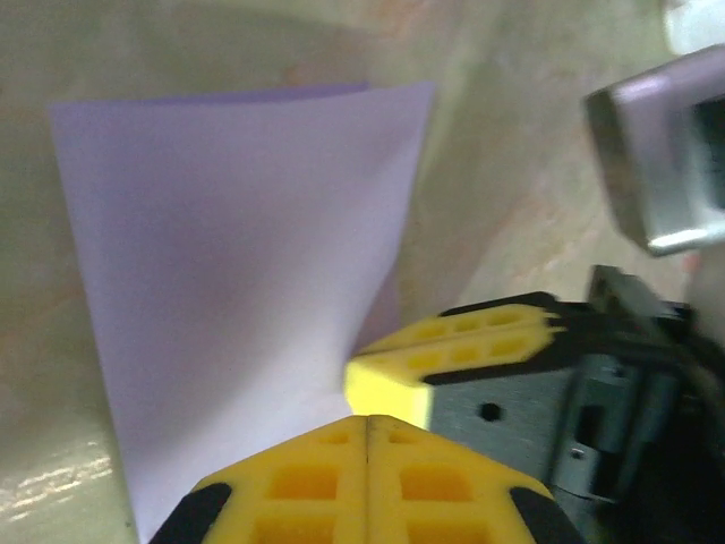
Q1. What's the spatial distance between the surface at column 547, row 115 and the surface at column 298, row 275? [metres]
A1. 0.160 metres

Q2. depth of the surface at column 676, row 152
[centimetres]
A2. 9.0 centimetres

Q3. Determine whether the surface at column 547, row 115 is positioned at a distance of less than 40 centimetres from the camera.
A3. yes

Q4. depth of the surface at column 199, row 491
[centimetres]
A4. 6.3 centimetres

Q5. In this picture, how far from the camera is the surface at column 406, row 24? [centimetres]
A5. 14.5 centimetres

